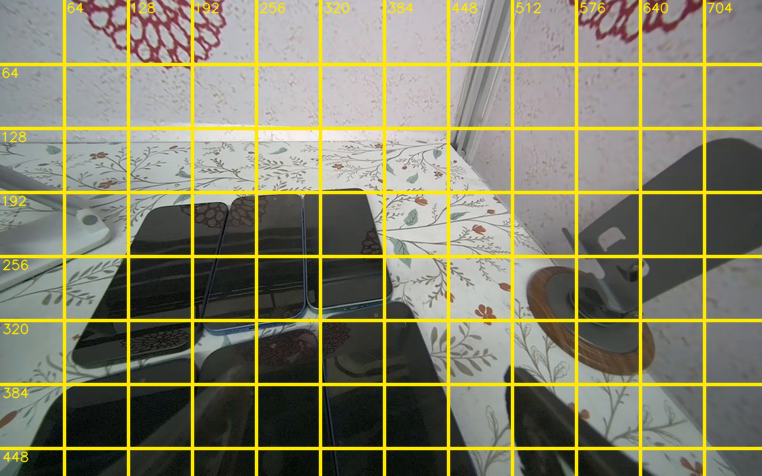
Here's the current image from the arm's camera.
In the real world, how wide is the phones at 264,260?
To fit around the phones at 264,260, the fingers should spread 0.072m.
